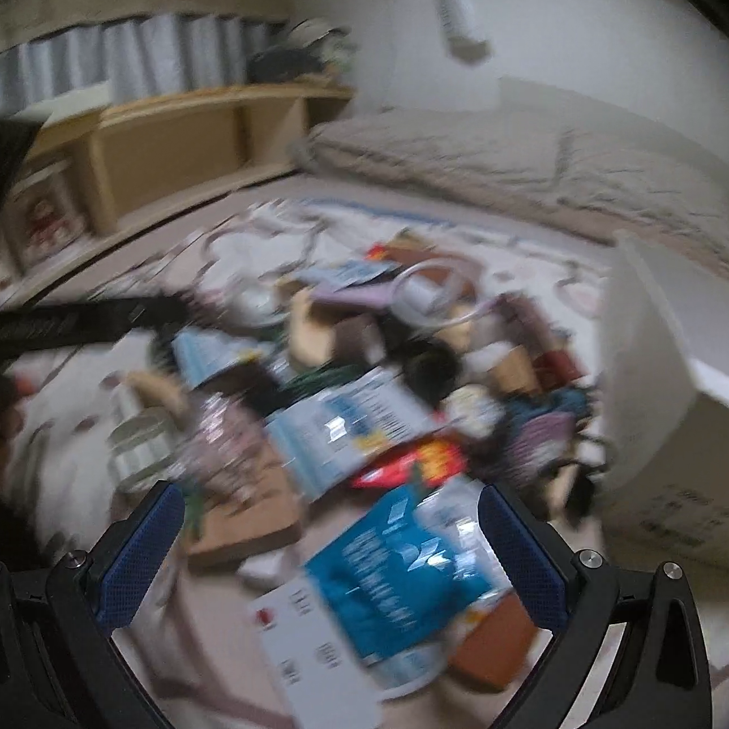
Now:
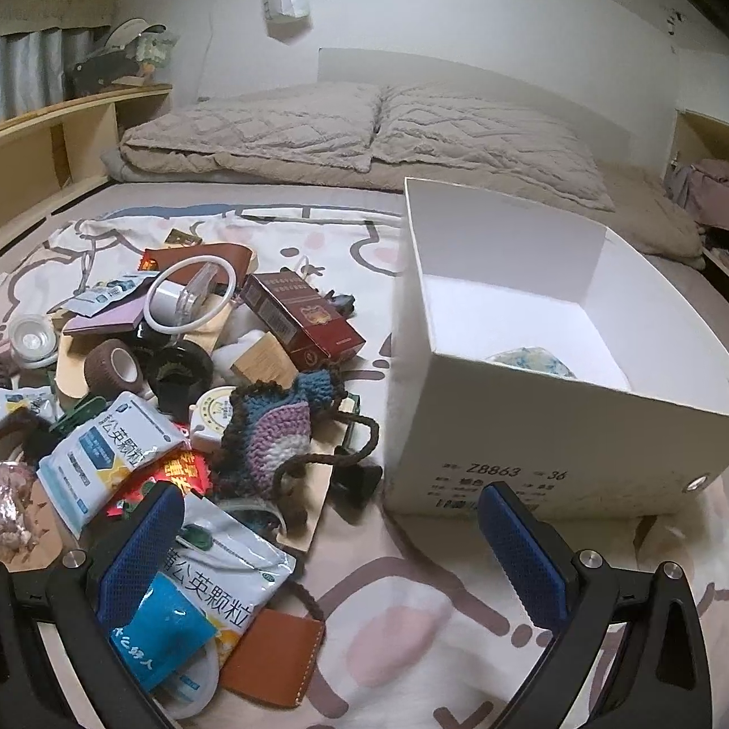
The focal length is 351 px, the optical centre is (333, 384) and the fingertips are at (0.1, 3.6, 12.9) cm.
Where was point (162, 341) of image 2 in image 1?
[405, 331]
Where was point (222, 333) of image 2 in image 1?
[468, 337]
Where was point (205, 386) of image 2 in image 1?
[455, 382]
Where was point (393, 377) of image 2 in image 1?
[610, 411]
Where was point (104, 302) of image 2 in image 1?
[344, 282]
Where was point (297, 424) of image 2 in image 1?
[563, 431]
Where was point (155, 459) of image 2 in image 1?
[415, 438]
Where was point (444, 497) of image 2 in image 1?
[649, 517]
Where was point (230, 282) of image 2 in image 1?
[478, 293]
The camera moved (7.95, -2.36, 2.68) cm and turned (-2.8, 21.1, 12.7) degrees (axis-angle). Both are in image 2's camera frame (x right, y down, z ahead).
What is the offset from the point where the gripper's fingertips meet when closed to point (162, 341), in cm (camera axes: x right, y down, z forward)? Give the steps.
Same point in image 1: (405, 331)
Lens distortion: too large to triangulate
Depth ≈ 24.3 cm
Right of the camera ≈ -13.1 cm
Down from the camera ≈ -3.3 cm
Offset = (right, down, depth) − fingertips = (-13.1, -3.3, 24.3) − (0.1, 3.6, 12.9) = (-13.2, -6.9, 11.4) cm
Between the fingers? no
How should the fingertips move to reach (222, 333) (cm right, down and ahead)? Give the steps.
Same point in image 1: (468, 337)
Lens distortion: too large to triangulate
Depth ≈ 25.7 cm
Right of the camera ≈ -8.5 cm
Down from the camera ≈ -3.9 cm
Offset = (right, down, depth) − fingertips = (-8.5, -3.9, 25.7) − (0.1, 3.6, 12.9) = (-8.6, -7.5, 12.8) cm
Between the fingers? no
